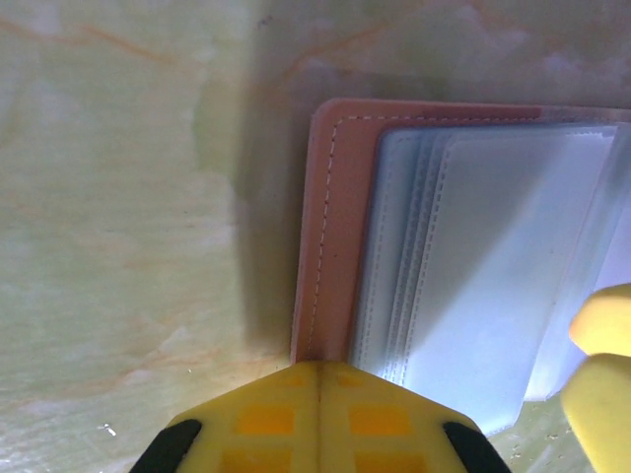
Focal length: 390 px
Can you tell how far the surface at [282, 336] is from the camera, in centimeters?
8.8 centimeters

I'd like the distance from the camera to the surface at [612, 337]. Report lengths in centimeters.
9.2 centimeters

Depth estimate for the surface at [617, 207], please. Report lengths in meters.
0.116 meters

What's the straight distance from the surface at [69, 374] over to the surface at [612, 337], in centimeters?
11.8 centimeters

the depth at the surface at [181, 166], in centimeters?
6.4 centimeters

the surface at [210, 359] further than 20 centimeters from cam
No

